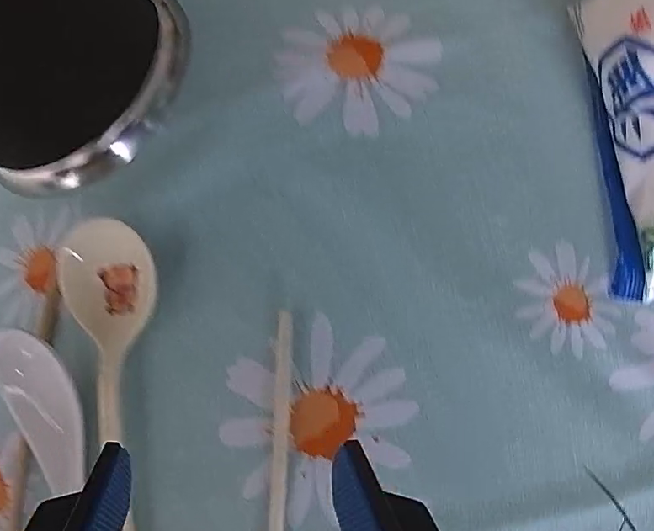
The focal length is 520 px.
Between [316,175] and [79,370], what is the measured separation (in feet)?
0.381

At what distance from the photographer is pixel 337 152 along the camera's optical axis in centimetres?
18.0

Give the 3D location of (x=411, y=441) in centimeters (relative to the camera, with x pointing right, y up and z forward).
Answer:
(2.8, -5.4, 15.6)

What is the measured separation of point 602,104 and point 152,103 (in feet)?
0.568

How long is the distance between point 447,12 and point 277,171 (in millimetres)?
95

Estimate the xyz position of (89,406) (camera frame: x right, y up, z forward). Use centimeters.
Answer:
(-9.0, -5.3, 17.7)

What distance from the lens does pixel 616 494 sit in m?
0.140

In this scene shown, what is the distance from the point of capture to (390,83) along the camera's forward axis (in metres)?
0.183

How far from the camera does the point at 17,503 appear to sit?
0.173 m

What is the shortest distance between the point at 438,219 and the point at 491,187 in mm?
22

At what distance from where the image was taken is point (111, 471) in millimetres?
96

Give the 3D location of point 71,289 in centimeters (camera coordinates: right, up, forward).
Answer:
(-9.5, -0.8, 17.8)

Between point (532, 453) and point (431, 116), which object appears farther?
point (431, 116)

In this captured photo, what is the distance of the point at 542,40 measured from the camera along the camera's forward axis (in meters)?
0.176

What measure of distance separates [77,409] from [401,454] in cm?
11.3

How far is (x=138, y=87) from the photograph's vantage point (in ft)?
0.621

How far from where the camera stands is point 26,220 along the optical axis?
0.660 feet

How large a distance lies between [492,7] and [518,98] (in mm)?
43

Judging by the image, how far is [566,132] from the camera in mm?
167

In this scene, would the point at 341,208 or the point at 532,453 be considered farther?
the point at 341,208

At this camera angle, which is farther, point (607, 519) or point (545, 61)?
point (545, 61)
